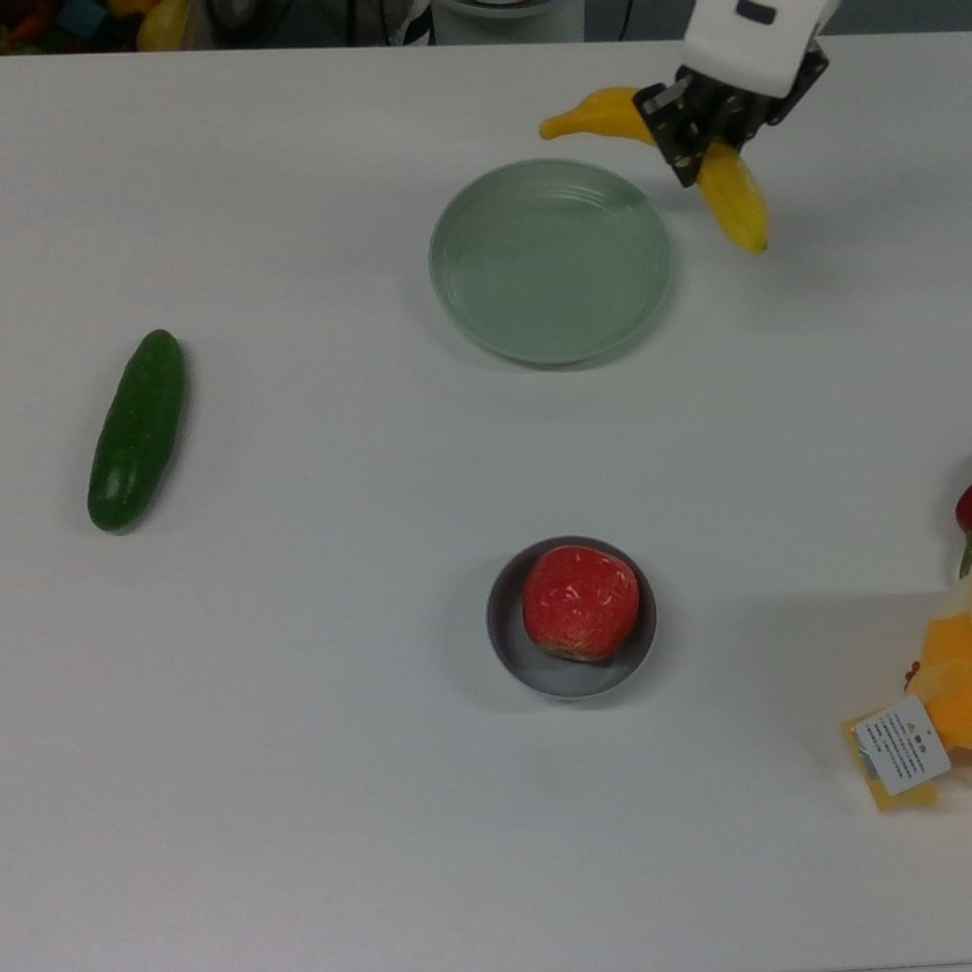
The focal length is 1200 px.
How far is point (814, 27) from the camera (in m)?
0.641
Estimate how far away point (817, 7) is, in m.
0.640
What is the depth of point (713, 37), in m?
0.636
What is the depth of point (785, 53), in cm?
63.7
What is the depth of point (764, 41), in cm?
63.6
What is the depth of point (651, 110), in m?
0.750
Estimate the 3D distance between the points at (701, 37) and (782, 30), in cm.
4.3
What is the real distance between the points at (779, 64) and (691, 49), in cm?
4.7
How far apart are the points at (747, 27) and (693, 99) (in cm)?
11.9
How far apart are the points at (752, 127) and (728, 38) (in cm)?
18.5
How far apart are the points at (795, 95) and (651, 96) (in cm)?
11.4
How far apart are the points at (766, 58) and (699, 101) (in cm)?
12.5
